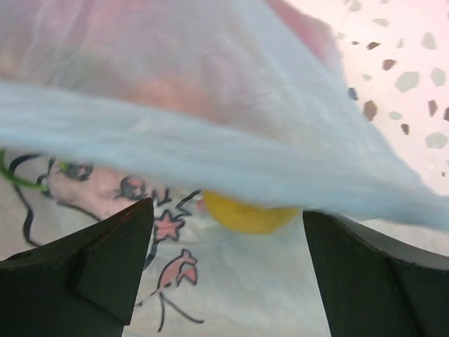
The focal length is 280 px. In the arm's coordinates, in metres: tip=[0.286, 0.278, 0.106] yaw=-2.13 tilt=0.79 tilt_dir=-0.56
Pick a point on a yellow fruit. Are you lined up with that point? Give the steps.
Yellow fruit: at (249, 214)
Going straight down, the gripper lands at: (227, 200)
Gap right in the image ≈ 0.013 m
Gap up in the image ≈ -0.008 m
Image right, in the arm's axes = (cos(yaw), sin(yaw)) = (cos(-2.13), sin(-2.13)) = (-0.531, -0.848)
Image up, in the arm's axes = (-sin(yaw), cos(yaw)) = (0.848, -0.531)
Move = gap right · image right + gap up · image up = 0.013 · (-0.531, -0.848) + (-0.008) · (0.848, -0.531) = (-0.014, -0.007) m
New position = tip + move = (0.286, 0.278) + (-0.014, -0.007) = (0.272, 0.271) m
Distance to move = √((-0.014)² + (-0.007)²) = 0.016 m
Lined up (within 0.02 m)? 0.016 < 0.02, so yes
